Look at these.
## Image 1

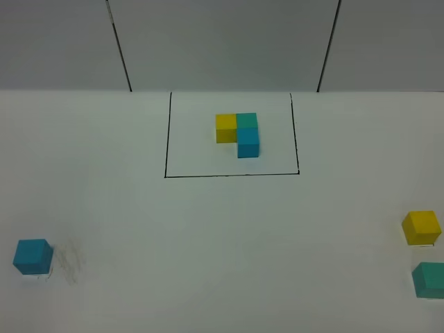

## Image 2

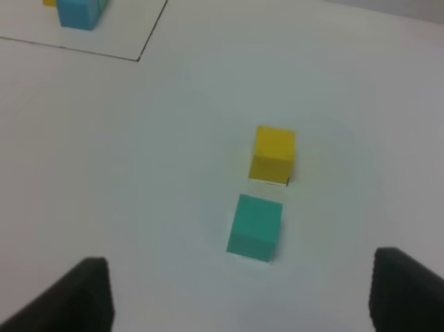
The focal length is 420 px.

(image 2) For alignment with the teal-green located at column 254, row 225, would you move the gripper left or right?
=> right
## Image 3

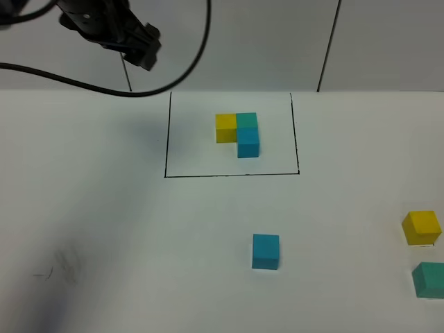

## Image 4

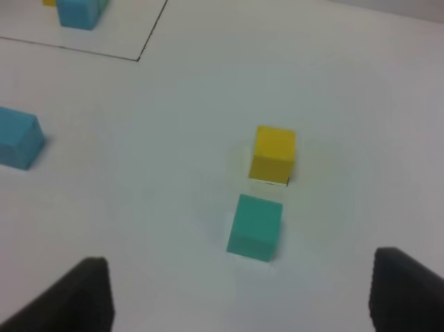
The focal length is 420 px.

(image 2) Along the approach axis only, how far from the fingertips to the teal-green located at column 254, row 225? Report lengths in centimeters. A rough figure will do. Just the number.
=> 21
